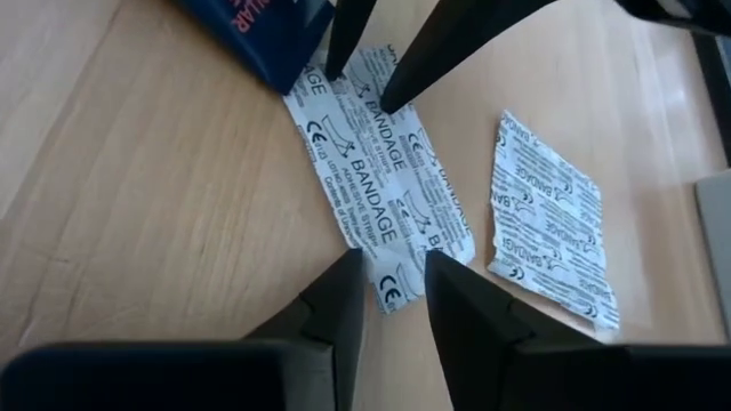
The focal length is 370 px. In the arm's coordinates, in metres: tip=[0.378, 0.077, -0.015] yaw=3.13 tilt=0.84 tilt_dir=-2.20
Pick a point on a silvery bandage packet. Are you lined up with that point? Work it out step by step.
Silvery bandage packet: pixel (377, 182)
Spot straight below the gripper: (383, 269)
Gap right in the picture ≈ -0.002 m
Gap up in the picture ≈ 0.028 m
Picture right, in the arm's axes = (cos(yaw), sin(yaw)) = (cos(3.13), sin(3.13)) = (-1.000, 0.012)
Picture up, in the arm's axes = (-sin(yaw), cos(yaw)) = (-0.012, -1.000)
Move = gap right × picture right + gap up × picture up = -0.002 × (-1.000, 0.012) + 0.028 × (-0.012, -1.000) = (0.002, -0.028) m
New position = tip + move = (0.378, 0.077) + (0.002, -0.028) = (0.380, 0.049) m
Distance to move = √(0.002² + (-0.028)²) = 0.028 m
Lined up (within 0.02 m)? 0.028 ≥ 0.02, so no
